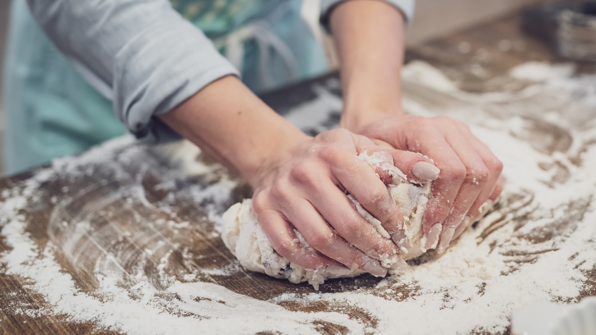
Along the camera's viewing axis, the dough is 0.565 m out.
